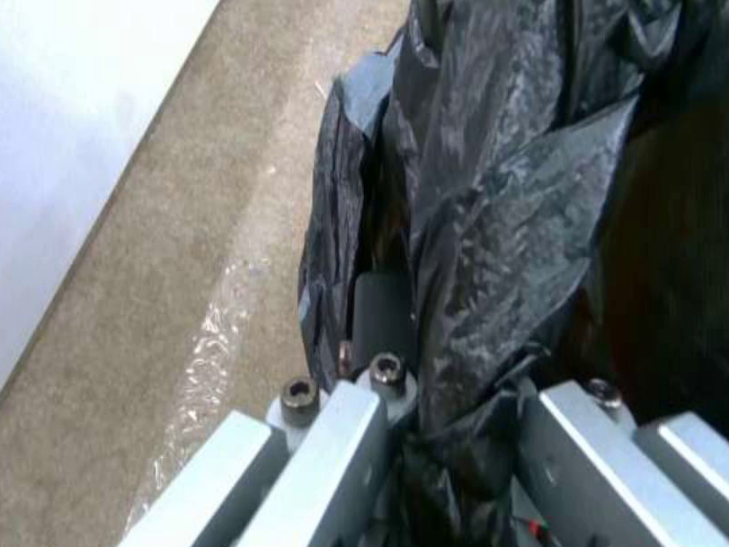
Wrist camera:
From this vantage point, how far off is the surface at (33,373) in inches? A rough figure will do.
17

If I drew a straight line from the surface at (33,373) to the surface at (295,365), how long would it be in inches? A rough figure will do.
10

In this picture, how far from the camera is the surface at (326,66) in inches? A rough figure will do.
26

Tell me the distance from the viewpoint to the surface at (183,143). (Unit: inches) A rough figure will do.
22

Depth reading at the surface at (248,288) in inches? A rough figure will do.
20

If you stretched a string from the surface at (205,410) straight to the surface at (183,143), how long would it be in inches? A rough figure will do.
11

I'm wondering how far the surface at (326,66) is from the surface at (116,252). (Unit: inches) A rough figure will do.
14

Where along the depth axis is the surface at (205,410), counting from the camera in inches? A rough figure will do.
17

